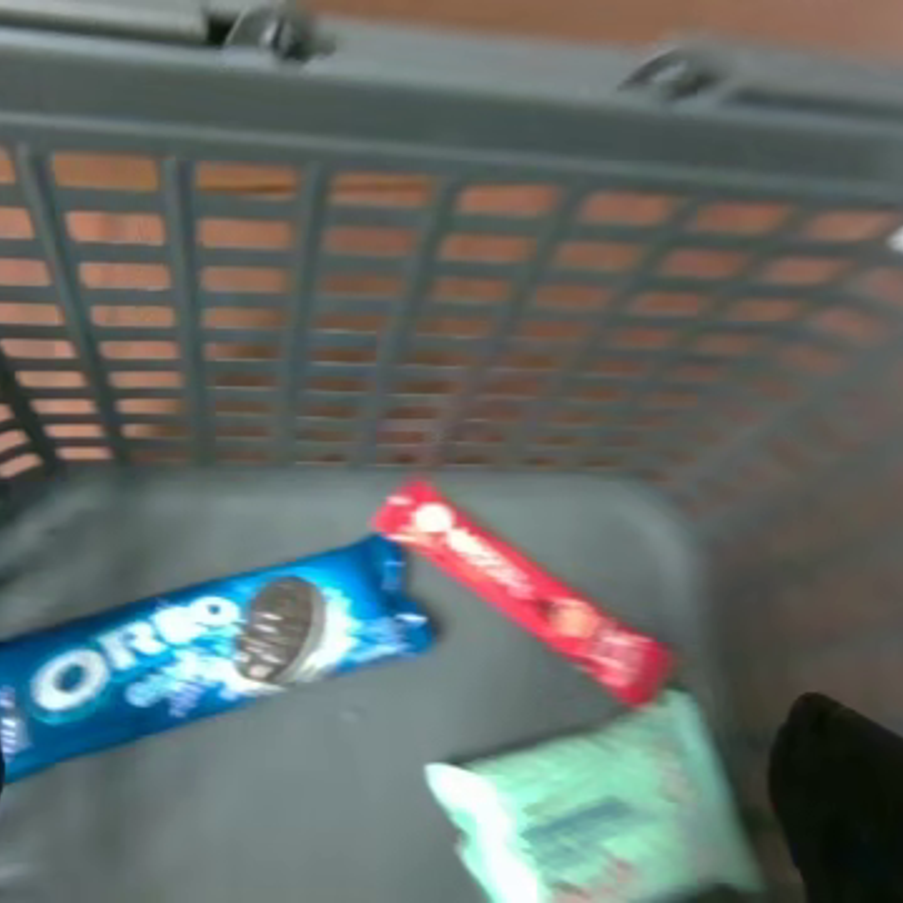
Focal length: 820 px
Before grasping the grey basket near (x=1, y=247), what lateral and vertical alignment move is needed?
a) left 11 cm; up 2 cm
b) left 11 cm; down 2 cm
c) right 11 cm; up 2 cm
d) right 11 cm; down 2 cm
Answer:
a
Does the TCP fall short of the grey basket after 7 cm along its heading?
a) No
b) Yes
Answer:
b
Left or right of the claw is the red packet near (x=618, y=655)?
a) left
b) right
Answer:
b
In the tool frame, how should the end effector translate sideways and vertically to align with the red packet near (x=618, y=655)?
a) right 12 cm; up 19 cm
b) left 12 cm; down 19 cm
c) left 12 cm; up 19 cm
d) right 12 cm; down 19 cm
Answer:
d
